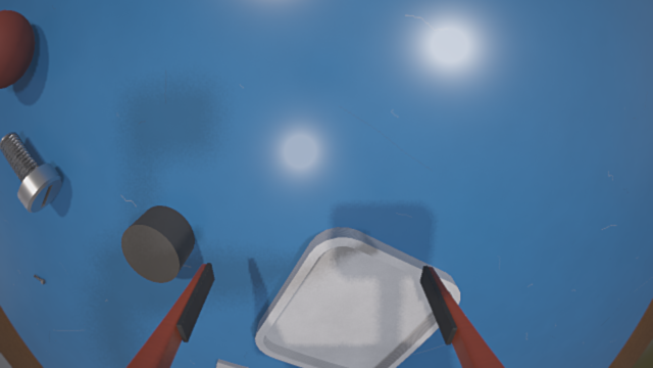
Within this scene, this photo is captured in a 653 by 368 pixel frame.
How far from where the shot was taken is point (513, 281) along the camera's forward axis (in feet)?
0.683

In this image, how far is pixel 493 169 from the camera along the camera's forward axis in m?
0.174

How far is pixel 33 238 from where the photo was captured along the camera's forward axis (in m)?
0.190

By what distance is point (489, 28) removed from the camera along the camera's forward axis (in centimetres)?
14.3

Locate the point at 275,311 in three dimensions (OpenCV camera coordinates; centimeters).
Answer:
(-3.5, 8.7, 19.3)

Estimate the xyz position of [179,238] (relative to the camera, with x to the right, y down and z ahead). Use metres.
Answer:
(-0.089, 0.033, 0.166)

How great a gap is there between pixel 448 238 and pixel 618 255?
0.234 meters

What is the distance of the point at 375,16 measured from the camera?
14.3 centimetres

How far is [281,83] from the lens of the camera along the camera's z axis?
0.508 feet

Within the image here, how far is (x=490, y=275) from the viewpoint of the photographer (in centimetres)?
20.4

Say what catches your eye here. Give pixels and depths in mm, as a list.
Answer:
- bolt (36, 180): 139 mm
- tray (350, 306): 205 mm
- cap (158, 243): 157 mm
- ball (17, 49): 107 mm

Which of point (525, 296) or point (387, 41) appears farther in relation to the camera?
point (525, 296)

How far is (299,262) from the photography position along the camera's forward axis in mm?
190

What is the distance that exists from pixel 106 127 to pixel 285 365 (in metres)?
0.237

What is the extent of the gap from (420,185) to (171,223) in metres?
0.153

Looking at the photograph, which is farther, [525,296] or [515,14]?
[525,296]

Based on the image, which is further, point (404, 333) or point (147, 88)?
point (404, 333)

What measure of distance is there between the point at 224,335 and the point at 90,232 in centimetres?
13.9
